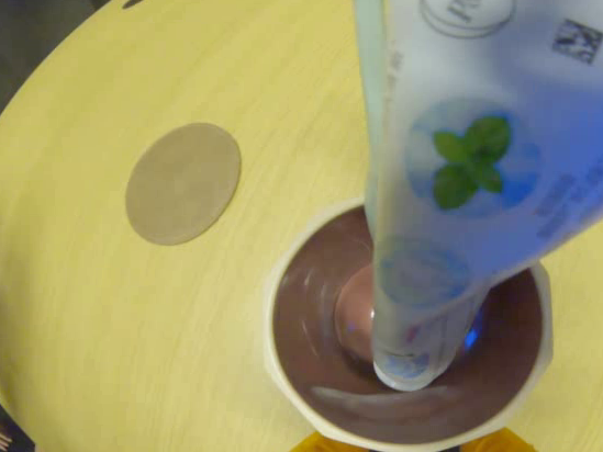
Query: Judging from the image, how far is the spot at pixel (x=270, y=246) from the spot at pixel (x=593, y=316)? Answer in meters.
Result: 0.250 m
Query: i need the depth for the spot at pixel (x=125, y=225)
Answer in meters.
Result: 0.295 m
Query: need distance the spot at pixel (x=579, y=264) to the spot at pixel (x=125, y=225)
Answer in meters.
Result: 0.379 m
